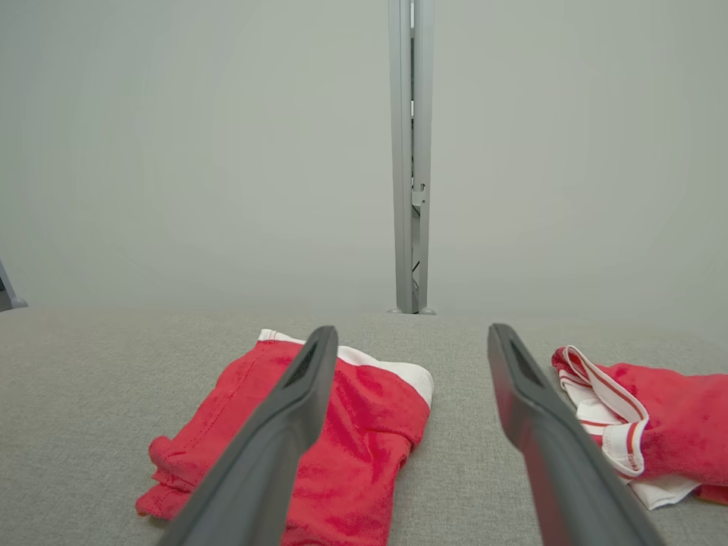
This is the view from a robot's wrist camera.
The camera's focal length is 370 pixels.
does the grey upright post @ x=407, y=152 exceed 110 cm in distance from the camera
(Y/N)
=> N.
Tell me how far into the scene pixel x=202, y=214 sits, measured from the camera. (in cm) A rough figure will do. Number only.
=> 81
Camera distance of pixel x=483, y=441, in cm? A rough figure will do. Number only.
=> 27
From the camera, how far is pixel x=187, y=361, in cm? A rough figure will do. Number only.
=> 41
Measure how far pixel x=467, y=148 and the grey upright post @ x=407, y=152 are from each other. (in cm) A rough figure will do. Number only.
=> 11
